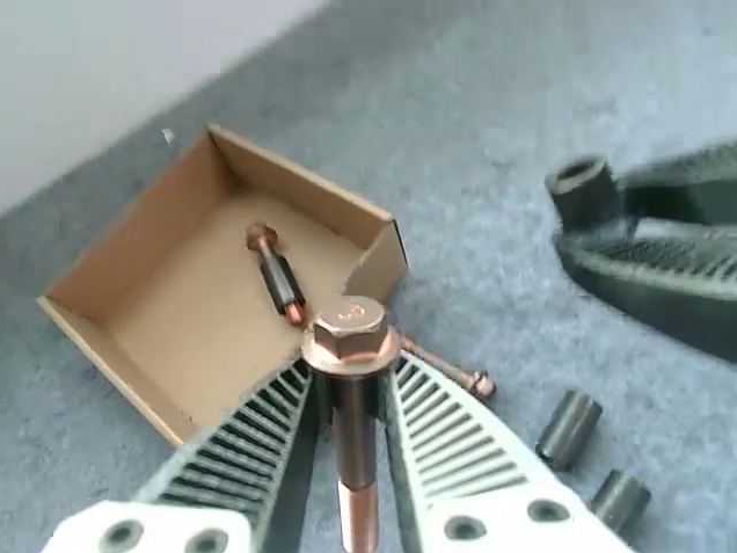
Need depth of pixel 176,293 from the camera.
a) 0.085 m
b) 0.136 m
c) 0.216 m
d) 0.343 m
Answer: d)
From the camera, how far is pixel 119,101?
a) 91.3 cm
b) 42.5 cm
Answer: b)
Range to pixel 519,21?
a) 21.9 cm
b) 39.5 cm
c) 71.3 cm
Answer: b)
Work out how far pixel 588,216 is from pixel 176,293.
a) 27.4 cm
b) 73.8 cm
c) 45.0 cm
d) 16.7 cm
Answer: a)
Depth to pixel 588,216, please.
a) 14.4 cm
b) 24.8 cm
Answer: a)
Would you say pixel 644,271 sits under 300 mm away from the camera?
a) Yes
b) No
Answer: a)
